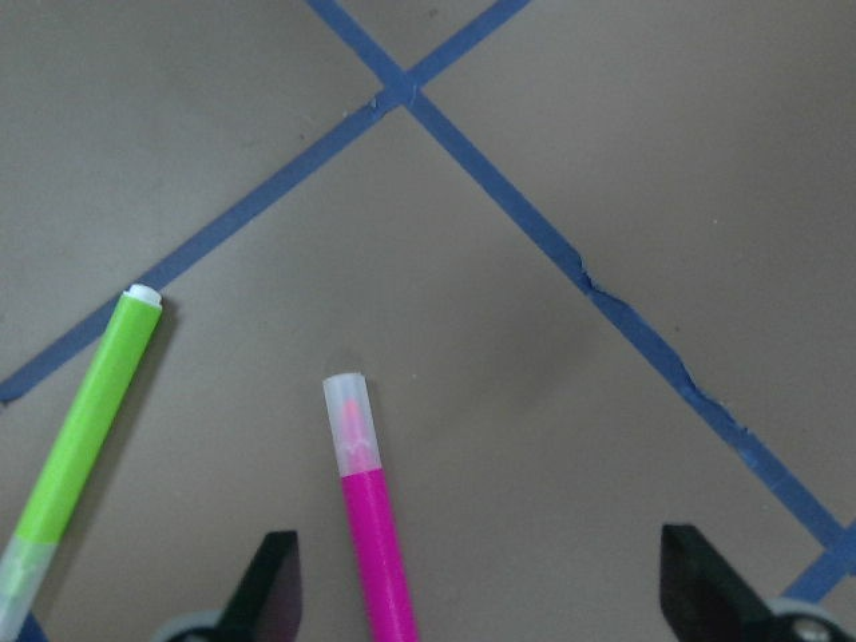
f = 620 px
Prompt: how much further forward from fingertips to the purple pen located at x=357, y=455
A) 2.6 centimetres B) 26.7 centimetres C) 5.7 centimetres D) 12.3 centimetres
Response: C)

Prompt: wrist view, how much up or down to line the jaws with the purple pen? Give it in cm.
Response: 0.5 centimetres up.

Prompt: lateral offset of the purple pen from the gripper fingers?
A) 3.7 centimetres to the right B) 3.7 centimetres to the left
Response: B)

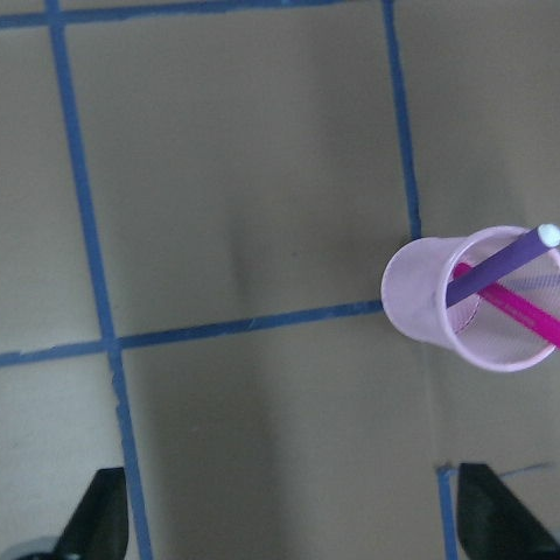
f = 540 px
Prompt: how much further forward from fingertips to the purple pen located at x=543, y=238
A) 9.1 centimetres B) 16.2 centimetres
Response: B)

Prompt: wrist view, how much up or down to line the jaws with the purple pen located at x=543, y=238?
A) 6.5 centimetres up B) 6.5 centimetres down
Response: A)

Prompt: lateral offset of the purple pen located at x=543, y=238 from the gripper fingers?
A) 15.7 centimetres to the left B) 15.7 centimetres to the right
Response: B)

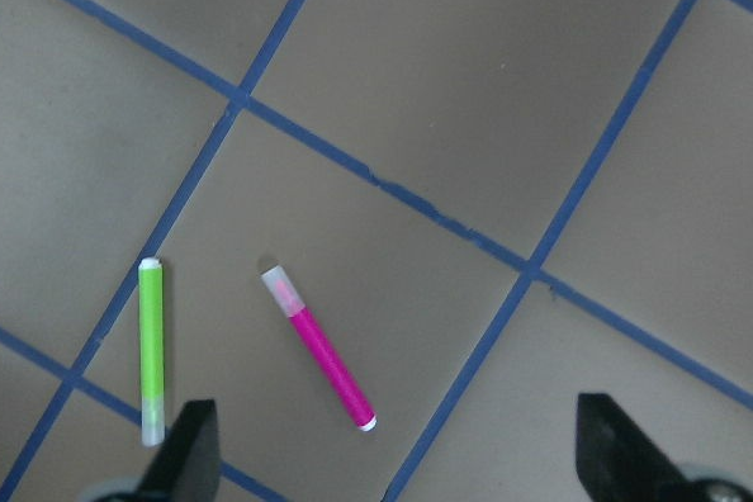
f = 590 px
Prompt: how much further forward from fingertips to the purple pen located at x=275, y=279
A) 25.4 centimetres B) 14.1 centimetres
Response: A)

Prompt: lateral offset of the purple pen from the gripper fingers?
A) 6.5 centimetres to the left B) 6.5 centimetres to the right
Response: A)

